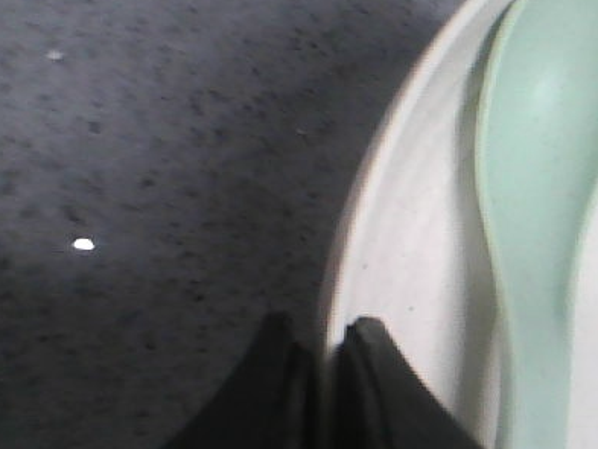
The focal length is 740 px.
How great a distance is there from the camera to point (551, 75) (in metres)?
0.170

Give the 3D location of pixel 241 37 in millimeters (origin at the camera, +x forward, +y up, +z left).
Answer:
(238, 60, 18)

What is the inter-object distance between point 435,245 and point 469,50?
1.67 inches

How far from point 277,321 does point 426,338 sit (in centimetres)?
4.7

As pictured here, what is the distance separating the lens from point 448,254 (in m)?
0.160

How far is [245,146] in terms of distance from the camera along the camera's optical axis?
0.232 m

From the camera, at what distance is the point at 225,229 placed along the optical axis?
22.2 centimetres

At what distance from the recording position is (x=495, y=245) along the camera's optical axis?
0.539ft

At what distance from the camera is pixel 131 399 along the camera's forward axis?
0.641 feet

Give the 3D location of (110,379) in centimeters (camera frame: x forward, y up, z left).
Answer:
(19.3, -3.9, 4.7)

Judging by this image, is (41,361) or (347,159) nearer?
(41,361)

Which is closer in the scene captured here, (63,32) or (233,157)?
(63,32)

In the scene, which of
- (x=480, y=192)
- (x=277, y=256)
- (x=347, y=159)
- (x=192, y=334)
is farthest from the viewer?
(x=347, y=159)

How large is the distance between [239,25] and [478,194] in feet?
0.367

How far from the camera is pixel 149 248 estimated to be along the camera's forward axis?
8.13 inches

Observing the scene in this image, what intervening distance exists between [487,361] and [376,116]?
0.126 m

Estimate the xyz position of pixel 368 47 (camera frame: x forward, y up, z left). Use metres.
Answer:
(0.273, 0.065, -0.026)

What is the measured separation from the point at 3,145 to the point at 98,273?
3.9 centimetres

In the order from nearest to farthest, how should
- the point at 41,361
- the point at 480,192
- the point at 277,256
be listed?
the point at 480,192
the point at 41,361
the point at 277,256

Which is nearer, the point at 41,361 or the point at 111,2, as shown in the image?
the point at 41,361

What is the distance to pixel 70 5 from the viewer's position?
0.676 feet

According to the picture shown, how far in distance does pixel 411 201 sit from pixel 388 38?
5.63 inches

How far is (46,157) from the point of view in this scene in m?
0.194
